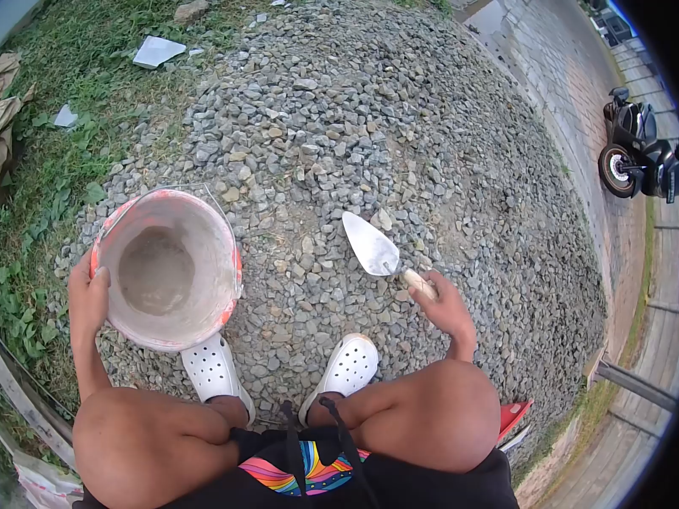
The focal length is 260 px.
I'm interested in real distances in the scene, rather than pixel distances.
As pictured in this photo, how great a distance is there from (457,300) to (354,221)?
26.9cm

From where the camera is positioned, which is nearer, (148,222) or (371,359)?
(148,222)

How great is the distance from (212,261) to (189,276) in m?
0.092

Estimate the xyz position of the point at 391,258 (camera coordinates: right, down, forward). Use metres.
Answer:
(0.109, 0.008, 0.539)

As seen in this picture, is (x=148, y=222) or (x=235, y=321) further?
(x=235, y=321)

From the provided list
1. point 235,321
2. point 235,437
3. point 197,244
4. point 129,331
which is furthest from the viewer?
point 235,321

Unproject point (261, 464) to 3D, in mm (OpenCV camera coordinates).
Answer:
(-62, 189, 169)

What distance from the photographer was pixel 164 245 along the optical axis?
0.450 m

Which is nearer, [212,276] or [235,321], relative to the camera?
[212,276]

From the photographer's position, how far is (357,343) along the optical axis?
0.551 m

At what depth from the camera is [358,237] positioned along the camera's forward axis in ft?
1.772

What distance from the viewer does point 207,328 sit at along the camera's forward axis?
364 millimetres

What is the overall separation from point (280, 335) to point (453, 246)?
51.2 centimetres

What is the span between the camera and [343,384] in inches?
19.94

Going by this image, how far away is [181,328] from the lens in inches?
14.72

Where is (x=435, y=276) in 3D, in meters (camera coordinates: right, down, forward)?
(0.174, 0.038, 0.447)

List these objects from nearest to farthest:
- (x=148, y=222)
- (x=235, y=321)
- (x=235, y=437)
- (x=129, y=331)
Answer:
(x=129, y=331) → (x=235, y=437) → (x=148, y=222) → (x=235, y=321)

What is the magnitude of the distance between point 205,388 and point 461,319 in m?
0.499

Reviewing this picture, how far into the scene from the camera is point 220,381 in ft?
1.432

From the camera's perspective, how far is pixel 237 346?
0.528 meters

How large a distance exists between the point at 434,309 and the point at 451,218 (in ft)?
1.191

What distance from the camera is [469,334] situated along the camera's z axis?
0.366 m

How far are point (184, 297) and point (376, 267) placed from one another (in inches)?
15.74
